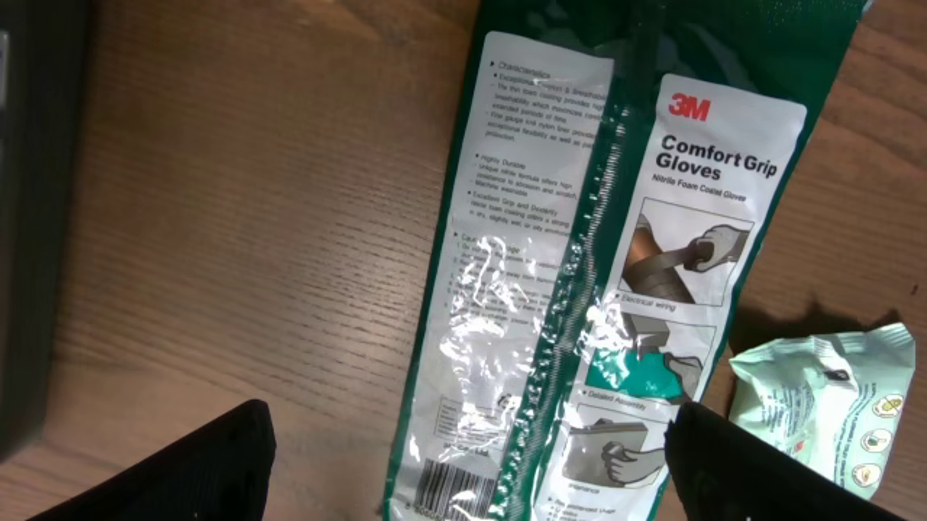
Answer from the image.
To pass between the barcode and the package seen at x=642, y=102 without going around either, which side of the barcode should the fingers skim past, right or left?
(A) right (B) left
A
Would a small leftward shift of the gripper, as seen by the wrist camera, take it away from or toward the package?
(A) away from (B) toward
A
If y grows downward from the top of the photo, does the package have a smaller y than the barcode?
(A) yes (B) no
A
